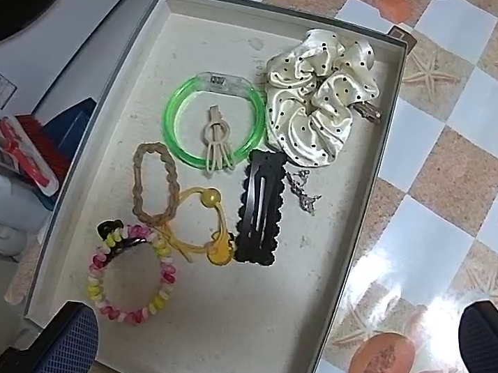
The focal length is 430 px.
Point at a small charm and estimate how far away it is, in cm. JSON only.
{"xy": [297, 178], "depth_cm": 31.2}
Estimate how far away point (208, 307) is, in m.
0.295
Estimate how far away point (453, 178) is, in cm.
30.9
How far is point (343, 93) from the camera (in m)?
0.286
